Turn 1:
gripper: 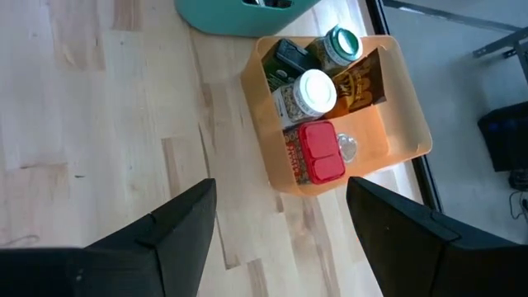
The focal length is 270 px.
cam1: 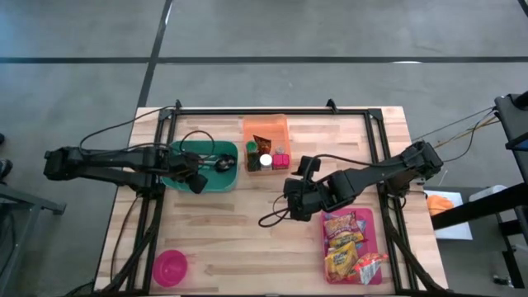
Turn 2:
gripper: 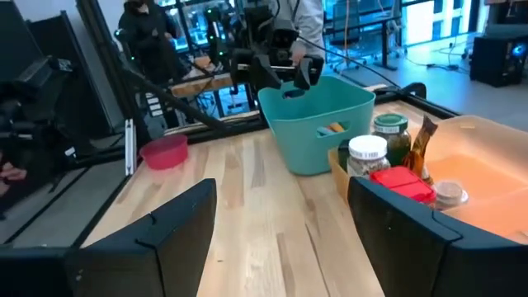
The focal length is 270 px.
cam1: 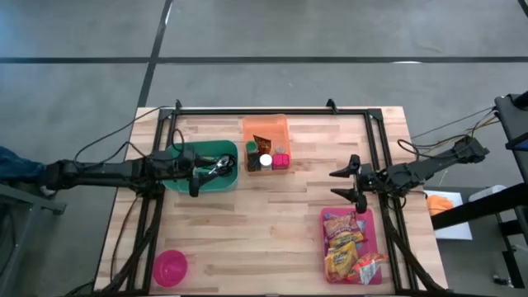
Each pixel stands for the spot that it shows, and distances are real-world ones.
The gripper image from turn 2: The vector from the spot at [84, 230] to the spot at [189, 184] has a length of 197 millimeters.
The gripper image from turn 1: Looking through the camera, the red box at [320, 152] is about 280 millimeters away.
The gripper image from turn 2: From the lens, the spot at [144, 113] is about 737 millimeters away.
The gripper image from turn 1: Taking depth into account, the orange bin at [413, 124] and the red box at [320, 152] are 225 millimeters apart.
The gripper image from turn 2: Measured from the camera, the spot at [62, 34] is 3313 millimeters away.
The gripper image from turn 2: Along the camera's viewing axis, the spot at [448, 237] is 61 millimeters out.
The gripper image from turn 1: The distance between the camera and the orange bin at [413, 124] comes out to 416 millimeters.
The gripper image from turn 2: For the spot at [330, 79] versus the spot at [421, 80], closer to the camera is the spot at [330, 79].
